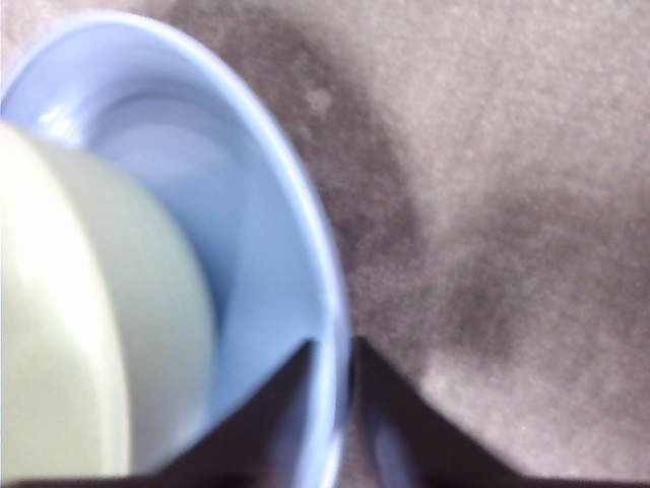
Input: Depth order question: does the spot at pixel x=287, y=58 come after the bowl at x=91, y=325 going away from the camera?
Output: Yes
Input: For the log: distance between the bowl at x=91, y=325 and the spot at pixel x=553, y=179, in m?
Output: Around 0.106 m
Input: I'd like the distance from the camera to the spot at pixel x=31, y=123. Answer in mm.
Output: Around 178 mm
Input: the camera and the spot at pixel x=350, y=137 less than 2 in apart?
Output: No
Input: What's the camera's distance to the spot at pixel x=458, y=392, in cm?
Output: Around 12.3 cm
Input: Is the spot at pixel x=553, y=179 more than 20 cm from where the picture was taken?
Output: No
